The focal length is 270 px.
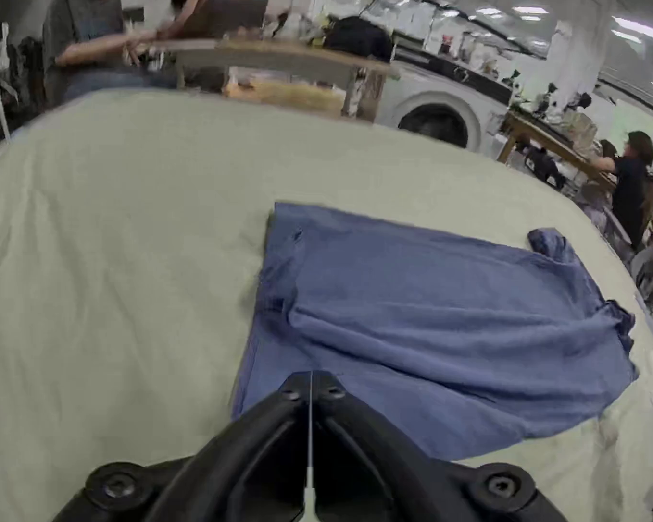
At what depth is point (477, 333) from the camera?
0.838 ft

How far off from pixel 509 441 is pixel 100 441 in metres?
0.338

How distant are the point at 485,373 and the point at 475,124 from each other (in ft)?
3.863

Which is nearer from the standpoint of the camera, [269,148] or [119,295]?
[119,295]

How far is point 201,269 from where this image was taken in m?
0.242

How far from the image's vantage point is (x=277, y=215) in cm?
30.3

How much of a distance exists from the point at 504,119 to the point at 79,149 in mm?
1485

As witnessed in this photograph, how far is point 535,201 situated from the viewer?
669 millimetres

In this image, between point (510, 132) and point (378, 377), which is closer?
point (378, 377)

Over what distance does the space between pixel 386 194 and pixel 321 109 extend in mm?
965

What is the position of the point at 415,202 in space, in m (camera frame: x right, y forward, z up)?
(0.149, 0.434, 0.096)

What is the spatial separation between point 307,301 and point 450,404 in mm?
157

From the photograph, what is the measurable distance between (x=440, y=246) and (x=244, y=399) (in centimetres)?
29.2

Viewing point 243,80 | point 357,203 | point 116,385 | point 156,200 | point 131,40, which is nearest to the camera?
point 116,385

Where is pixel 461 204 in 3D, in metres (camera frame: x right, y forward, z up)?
(0.261, 0.481, 0.106)

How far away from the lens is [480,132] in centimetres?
103.7

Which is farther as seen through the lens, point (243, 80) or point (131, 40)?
point (243, 80)

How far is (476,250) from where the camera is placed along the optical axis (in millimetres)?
358

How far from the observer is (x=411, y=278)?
0.954 feet

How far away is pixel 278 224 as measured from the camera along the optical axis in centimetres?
29.7

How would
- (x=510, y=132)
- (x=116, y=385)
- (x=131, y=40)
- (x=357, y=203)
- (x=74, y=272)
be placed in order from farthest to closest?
(x=510, y=132), (x=131, y=40), (x=357, y=203), (x=74, y=272), (x=116, y=385)

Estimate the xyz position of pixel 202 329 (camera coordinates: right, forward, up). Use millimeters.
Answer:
(-99, 202, -56)

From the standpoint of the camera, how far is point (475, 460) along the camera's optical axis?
0.174 m
